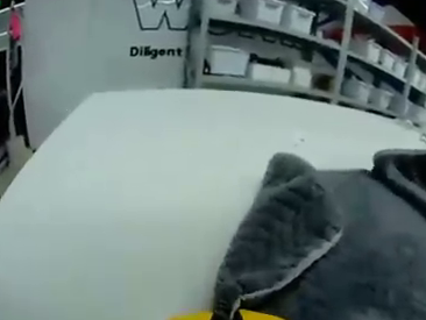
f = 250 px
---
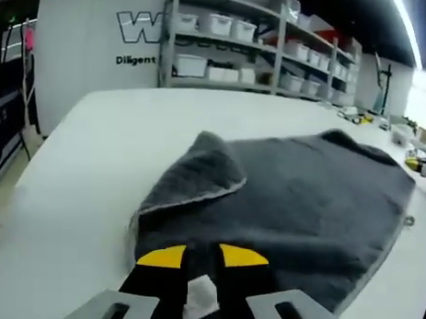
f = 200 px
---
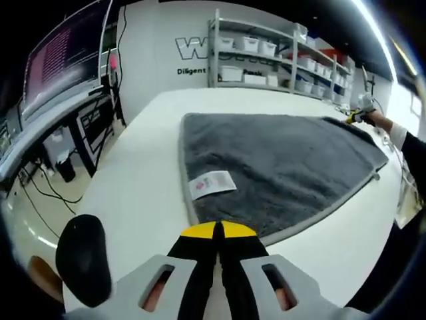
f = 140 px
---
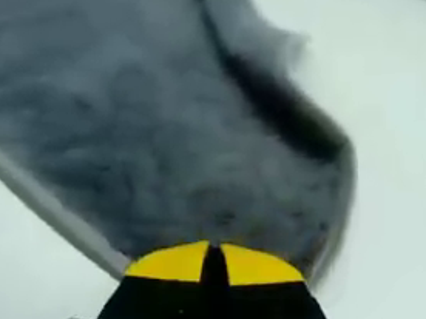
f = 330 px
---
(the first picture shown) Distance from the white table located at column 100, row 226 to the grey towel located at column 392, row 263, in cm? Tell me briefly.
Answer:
roughly 25.5 centimetres
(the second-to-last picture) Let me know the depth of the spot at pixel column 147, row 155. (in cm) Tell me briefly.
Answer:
The depth is 22.0 centimetres.
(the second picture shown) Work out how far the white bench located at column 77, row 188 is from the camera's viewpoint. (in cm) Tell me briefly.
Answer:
I'd estimate 19.7 centimetres.
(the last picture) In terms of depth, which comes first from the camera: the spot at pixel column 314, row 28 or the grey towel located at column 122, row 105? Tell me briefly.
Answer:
It's the grey towel located at column 122, row 105.
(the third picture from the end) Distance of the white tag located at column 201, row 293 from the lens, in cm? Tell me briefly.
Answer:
It's about 11.2 centimetres away.
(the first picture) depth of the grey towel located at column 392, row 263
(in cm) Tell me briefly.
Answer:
The depth is 15.3 centimetres.
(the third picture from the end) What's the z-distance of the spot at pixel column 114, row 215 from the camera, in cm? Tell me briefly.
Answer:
17.5 centimetres from the camera.
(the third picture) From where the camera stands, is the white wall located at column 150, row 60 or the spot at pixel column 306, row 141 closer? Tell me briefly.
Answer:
The spot at pixel column 306, row 141 sits closer.
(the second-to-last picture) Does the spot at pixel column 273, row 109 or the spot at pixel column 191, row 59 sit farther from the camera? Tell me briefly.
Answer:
The spot at pixel column 191, row 59, I'd say.
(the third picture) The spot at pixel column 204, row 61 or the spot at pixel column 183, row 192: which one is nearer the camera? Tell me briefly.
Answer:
I'd say the spot at pixel column 183, row 192.
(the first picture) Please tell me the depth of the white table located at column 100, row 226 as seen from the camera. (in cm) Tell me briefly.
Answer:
I'd say 19.4 centimetres.
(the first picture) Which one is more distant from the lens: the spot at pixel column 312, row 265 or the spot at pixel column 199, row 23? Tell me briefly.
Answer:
The spot at pixel column 199, row 23 is further away.
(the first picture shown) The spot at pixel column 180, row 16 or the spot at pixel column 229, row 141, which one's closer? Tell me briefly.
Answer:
Closer: the spot at pixel column 229, row 141
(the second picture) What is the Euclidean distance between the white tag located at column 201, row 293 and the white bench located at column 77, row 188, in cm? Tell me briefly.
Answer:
About 19.1 centimetres.
